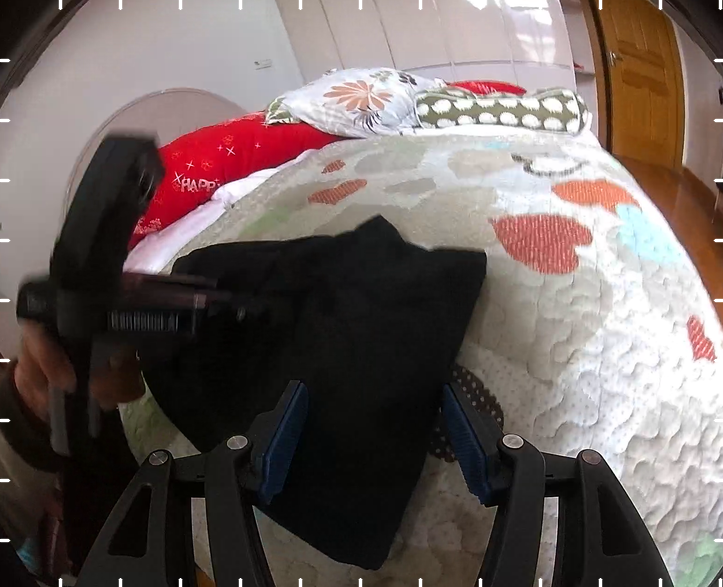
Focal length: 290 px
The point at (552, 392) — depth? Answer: Around 0.117 meters.
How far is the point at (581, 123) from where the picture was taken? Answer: Around 0.401 meters.
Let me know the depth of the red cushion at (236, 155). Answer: Around 0.711 meters.
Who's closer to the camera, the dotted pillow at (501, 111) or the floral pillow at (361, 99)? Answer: The dotted pillow.
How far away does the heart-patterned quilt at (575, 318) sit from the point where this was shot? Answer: Around 0.143 meters.
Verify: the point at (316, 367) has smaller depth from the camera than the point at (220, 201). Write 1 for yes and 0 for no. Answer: 1
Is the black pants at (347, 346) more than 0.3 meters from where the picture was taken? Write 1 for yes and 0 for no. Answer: 0
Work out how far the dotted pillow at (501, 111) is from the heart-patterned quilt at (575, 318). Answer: Around 0.571 meters.
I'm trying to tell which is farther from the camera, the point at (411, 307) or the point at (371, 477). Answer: The point at (411, 307).
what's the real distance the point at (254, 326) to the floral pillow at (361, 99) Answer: Around 0.722 meters.
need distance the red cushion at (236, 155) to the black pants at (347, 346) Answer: Around 0.787 meters.
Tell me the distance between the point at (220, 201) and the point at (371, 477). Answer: Around 0.813 meters.
